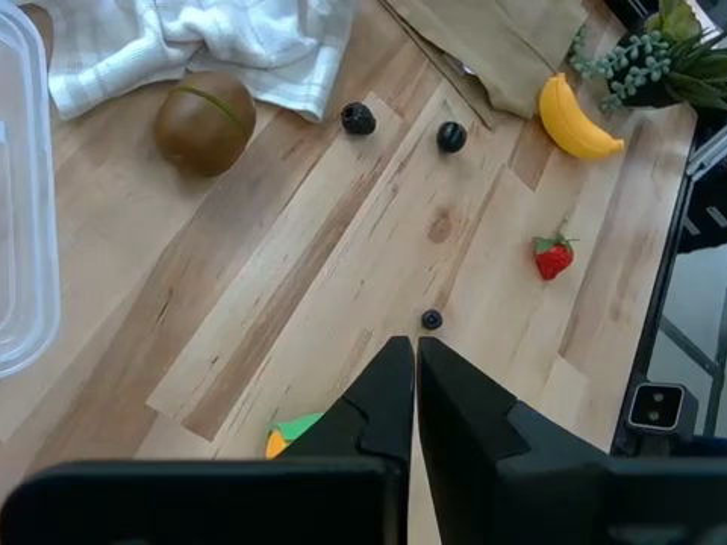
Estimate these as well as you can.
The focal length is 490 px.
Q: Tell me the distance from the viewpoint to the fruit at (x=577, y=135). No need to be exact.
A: ~19 inches
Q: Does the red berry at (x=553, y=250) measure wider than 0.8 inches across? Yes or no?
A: yes
